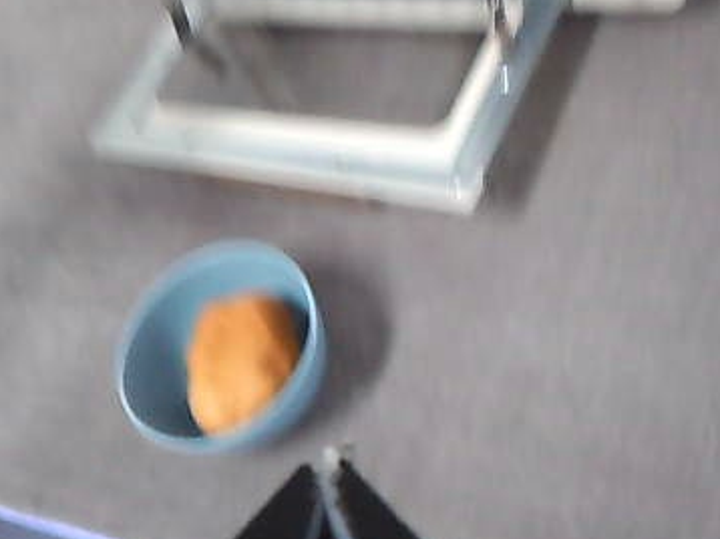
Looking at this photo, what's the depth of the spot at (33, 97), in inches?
29.2 inches
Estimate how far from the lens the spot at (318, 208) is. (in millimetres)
578 millimetres
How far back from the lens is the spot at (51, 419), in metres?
0.565 metres
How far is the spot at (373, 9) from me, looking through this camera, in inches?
24.4 inches
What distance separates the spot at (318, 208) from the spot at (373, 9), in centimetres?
14.6 centimetres
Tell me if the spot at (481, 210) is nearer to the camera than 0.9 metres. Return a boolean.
true
